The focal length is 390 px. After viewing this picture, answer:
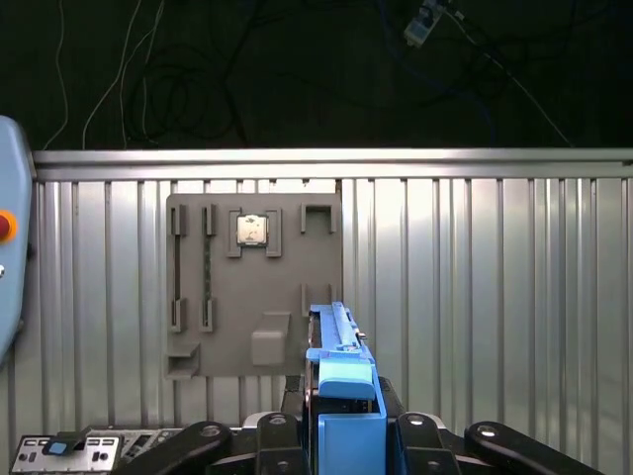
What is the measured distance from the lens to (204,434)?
0.325ft

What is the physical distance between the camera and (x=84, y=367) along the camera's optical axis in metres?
0.467

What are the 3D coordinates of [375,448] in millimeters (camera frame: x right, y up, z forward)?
(17, -61, 115)

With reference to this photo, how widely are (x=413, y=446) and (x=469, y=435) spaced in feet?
0.060

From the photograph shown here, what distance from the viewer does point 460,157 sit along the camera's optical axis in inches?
18.76

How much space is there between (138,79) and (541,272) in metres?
1.328

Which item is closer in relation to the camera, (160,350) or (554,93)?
(160,350)

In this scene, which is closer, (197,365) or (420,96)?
(197,365)

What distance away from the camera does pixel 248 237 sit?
1.481 ft

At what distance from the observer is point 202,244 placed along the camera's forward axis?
45.9cm

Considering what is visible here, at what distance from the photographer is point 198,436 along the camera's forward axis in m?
0.098

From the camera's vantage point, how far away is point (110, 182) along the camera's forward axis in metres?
0.470

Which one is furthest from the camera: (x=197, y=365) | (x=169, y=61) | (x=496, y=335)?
(x=169, y=61)

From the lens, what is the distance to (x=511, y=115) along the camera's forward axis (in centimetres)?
132.6

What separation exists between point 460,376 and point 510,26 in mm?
1318

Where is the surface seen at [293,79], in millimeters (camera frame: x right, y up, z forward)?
(-78, 544, 1301)

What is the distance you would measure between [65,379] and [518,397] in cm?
55.3

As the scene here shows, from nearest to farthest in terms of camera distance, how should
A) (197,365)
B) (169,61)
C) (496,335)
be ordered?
(197,365), (496,335), (169,61)

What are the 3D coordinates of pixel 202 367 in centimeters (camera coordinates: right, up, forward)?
(-13.6, -14.8, 46.2)

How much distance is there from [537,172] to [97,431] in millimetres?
612

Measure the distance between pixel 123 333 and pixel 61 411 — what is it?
0.119 m

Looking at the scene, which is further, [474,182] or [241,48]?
[241,48]

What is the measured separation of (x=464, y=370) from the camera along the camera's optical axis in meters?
0.477
